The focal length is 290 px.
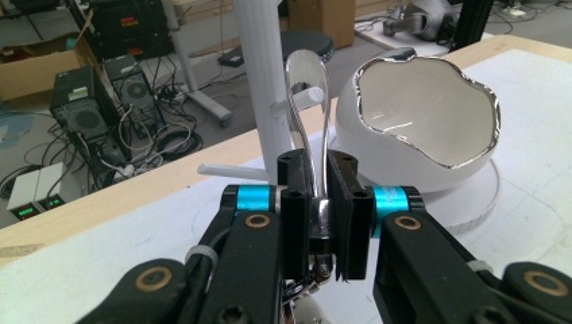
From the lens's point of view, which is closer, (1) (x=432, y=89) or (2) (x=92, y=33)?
(1) (x=432, y=89)

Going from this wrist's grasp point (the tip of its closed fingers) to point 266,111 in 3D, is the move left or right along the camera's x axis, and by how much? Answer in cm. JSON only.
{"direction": "left", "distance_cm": 2.1}

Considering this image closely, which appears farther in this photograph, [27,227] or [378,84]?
[27,227]

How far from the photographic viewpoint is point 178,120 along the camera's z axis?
1648mm

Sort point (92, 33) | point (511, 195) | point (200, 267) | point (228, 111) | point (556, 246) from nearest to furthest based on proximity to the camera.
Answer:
point (200, 267) → point (556, 246) → point (511, 195) → point (228, 111) → point (92, 33)

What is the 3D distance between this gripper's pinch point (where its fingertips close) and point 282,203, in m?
0.035

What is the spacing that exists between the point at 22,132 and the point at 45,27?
963mm

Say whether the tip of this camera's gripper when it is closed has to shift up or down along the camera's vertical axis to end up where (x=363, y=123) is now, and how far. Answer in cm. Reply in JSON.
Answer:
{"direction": "up", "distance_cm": 3.7}

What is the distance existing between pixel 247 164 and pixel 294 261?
266mm

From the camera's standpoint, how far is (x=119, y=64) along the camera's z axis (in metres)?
1.456

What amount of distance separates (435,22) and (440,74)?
2204mm

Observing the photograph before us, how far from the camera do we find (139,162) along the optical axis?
139.1 centimetres

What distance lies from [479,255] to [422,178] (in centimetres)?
8.0

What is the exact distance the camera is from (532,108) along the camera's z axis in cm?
37.8

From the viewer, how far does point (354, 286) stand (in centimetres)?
22.4

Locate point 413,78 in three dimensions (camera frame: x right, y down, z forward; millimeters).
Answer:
(122, -80, 279)

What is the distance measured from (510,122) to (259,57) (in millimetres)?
364

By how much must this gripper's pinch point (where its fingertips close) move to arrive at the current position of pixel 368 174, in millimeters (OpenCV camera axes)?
(62, 3, 139)

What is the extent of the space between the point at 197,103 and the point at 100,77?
0.499m

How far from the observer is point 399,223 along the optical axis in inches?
2.84

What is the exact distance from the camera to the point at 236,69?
6.886ft

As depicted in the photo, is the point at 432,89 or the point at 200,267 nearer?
the point at 200,267

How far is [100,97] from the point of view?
4.172 feet

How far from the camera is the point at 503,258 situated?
231 millimetres

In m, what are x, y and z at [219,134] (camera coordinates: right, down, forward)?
(-0.348, -0.144, 1.521)

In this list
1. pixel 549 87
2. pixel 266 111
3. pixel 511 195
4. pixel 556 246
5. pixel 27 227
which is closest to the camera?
pixel 266 111

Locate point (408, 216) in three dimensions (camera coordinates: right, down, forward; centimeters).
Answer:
(3.1, 1.4, 7.4)
